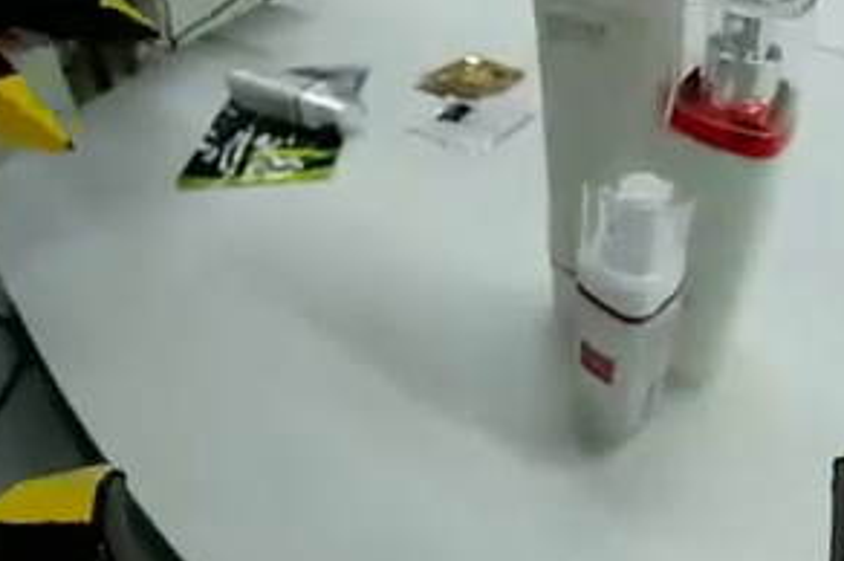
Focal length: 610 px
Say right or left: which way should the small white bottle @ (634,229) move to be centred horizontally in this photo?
left
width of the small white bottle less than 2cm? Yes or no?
no
